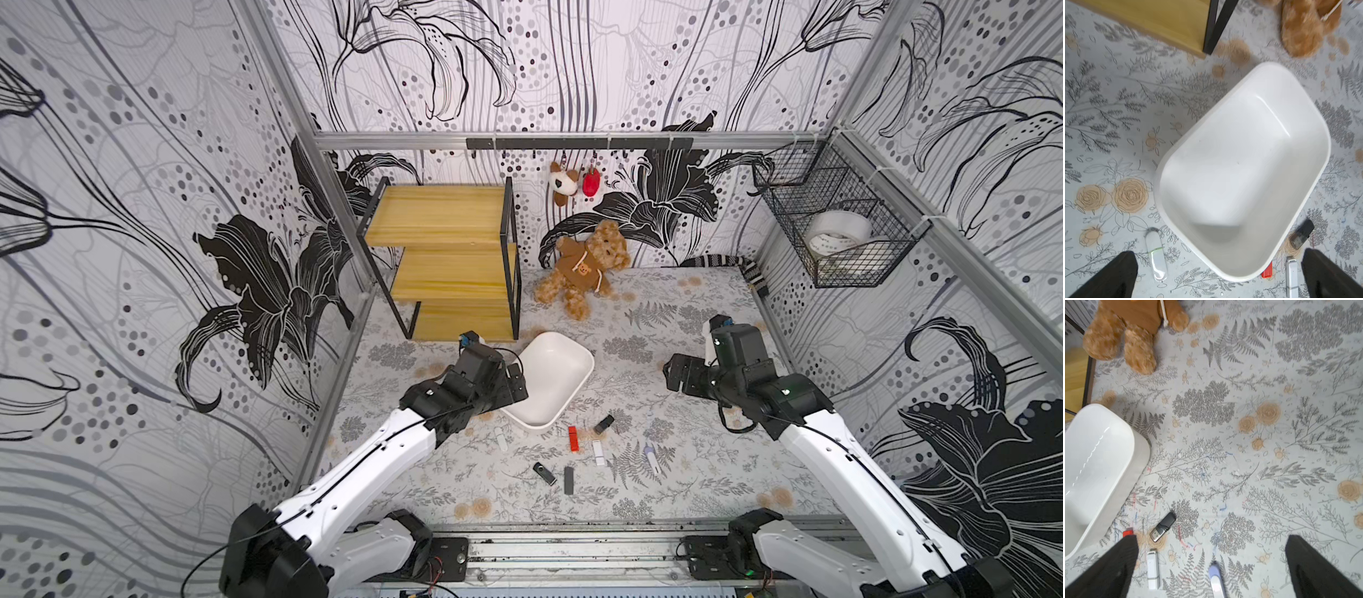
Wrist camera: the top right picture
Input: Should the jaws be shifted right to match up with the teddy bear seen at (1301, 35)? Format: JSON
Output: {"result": true}
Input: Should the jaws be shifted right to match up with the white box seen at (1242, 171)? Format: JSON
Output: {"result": true}
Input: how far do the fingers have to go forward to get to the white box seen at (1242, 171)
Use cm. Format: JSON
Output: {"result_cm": 17.6}
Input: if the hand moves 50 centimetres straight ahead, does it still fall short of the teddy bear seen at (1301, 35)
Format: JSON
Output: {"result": false}
